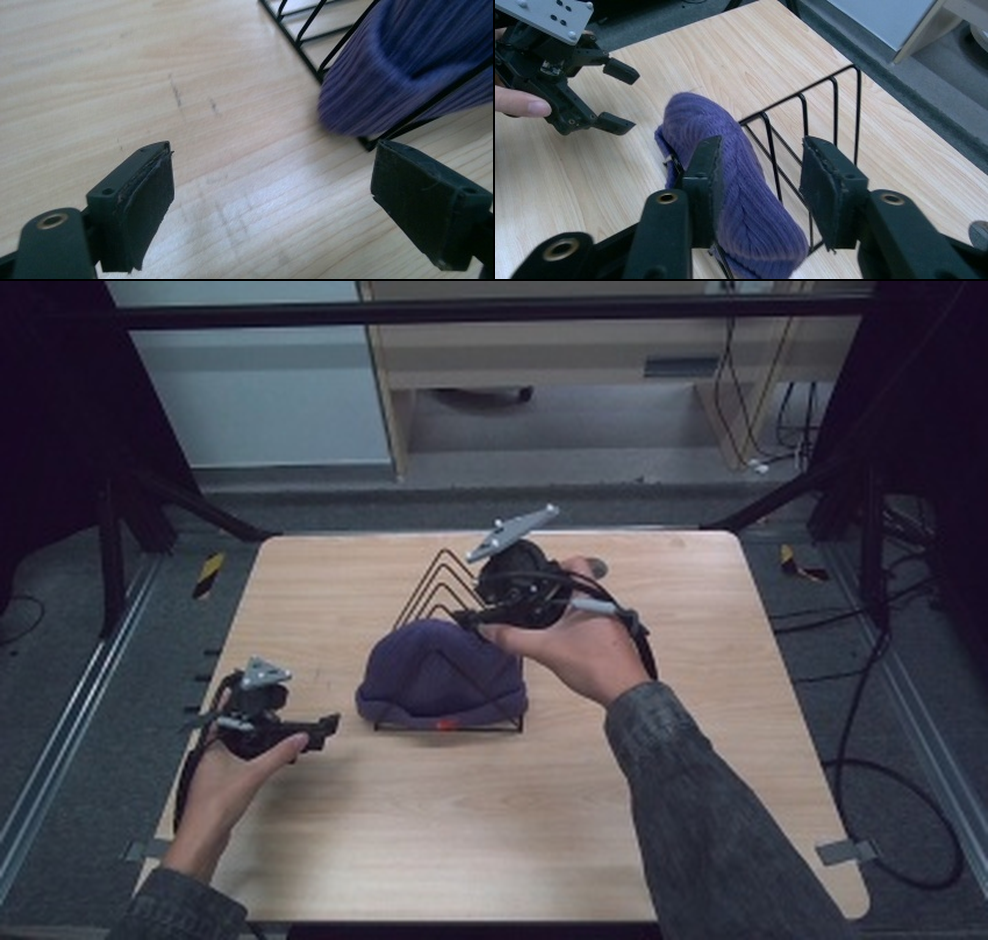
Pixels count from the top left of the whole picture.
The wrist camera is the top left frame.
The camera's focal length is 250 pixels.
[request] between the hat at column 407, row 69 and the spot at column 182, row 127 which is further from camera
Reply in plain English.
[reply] Out of the hat at column 407, row 69 and the spot at column 182, row 127, the one further from the camera is the spot at column 182, row 127.
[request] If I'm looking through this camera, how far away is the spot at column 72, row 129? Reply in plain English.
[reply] The spot at column 72, row 129 lies at roughly 0.16 m from the camera.
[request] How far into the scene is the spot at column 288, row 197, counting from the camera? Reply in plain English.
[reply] The range from the camera to the spot at column 288, row 197 is 0.14 m.
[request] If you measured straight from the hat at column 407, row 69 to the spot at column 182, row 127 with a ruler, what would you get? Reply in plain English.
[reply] Straight-line distance, the hat at column 407, row 69 to the spot at column 182, row 127: 0.12 m.
